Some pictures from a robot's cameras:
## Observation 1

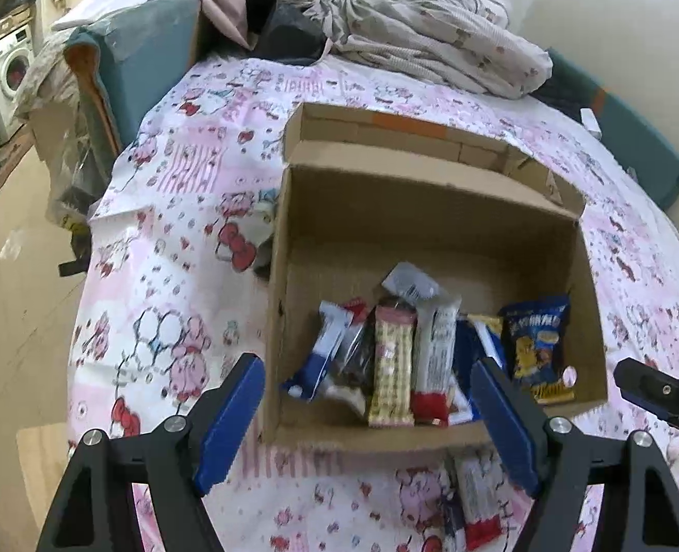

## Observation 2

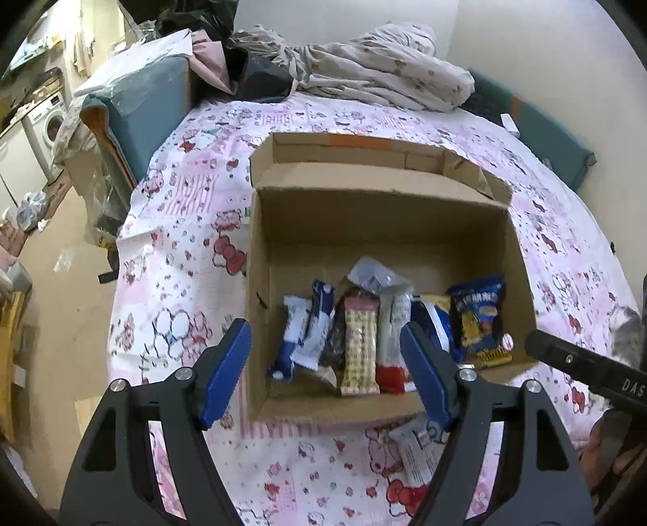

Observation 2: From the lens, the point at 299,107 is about 67.8 centimetres away.
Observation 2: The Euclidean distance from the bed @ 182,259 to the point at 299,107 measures 61.8 centimetres.
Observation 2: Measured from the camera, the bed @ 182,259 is 30.2 centimetres away.
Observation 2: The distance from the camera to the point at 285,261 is 28.7 centimetres.
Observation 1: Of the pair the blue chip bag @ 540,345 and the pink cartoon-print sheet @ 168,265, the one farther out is the pink cartoon-print sheet.
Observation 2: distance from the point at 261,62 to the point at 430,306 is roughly 88.5 centimetres
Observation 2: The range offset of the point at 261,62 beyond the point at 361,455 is 44.2 centimetres.
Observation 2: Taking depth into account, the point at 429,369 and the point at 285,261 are 22.8 centimetres apart.
